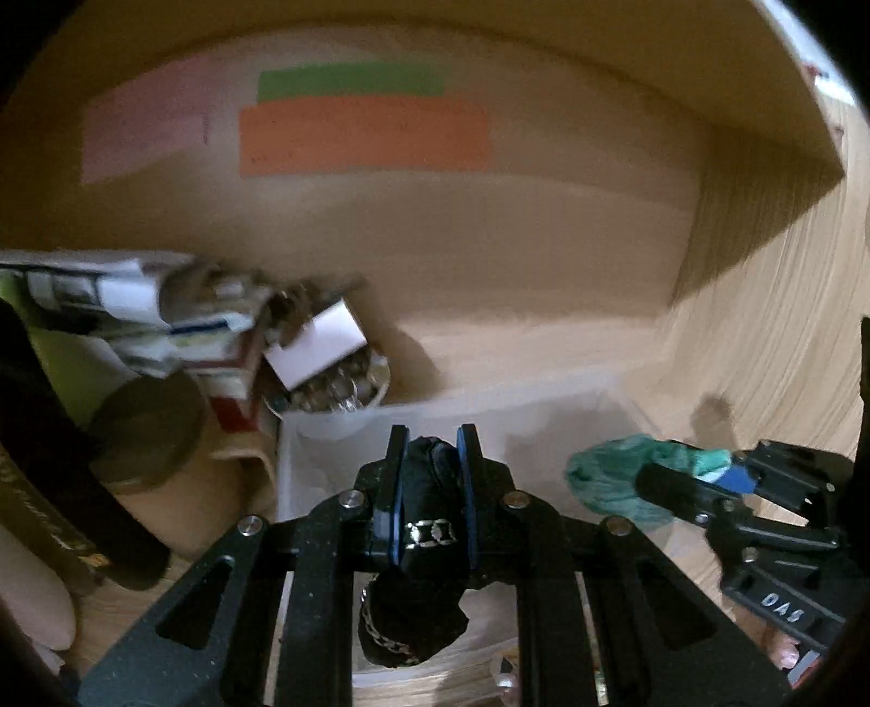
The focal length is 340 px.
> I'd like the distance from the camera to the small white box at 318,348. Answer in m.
0.226 m
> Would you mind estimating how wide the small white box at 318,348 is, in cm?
3.4 cm
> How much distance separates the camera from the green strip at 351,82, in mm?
184 mm
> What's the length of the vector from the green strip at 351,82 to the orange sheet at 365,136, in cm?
4.8 cm
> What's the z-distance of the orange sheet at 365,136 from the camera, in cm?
21.4 cm
